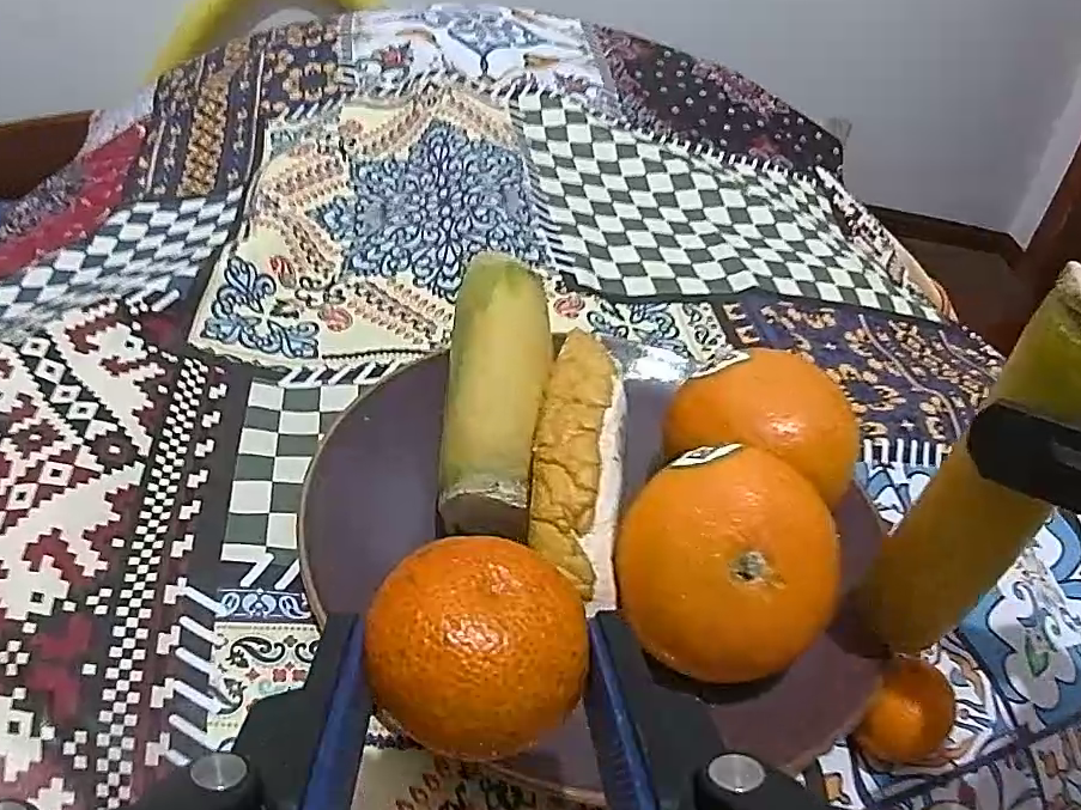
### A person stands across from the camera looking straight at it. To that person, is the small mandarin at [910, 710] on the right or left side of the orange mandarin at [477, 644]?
left

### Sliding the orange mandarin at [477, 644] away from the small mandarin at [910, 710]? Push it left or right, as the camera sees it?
left

